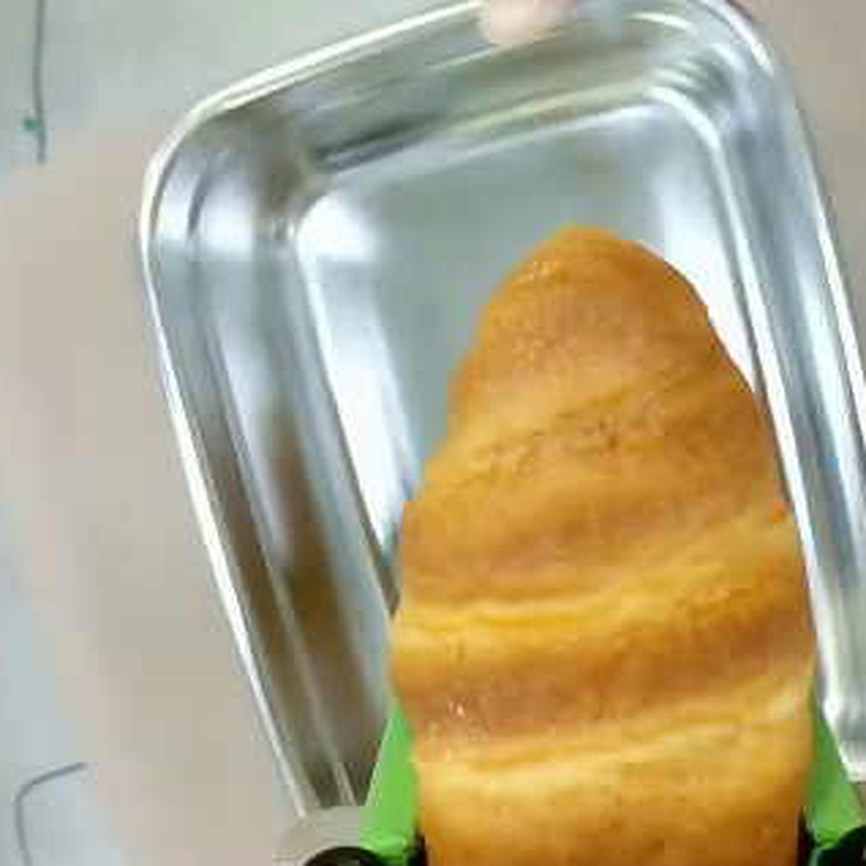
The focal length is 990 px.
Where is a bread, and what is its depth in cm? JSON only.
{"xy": [603, 646], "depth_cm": 10.6}
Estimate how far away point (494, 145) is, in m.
0.211
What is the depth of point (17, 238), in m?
0.241
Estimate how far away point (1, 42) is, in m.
1.183
